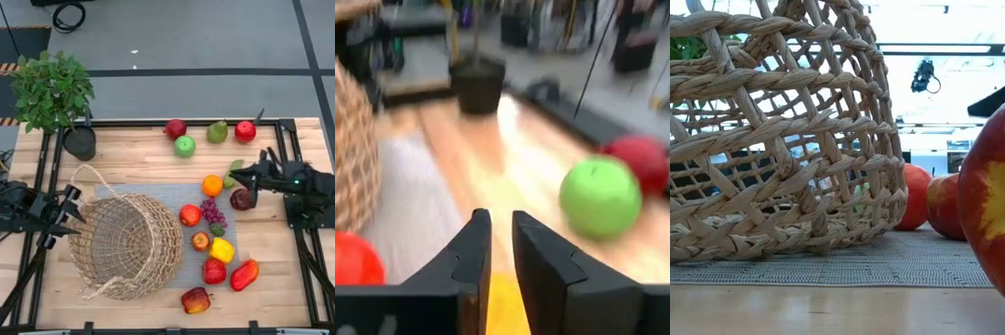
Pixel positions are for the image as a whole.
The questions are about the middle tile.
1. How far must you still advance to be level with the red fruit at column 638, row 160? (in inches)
About 8.8 inches, forward only.
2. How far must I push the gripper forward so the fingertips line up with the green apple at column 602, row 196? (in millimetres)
Something like 167 millimetres.
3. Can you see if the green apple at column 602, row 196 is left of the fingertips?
No.
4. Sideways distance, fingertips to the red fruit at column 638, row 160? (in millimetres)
170 millimetres right, more or less.
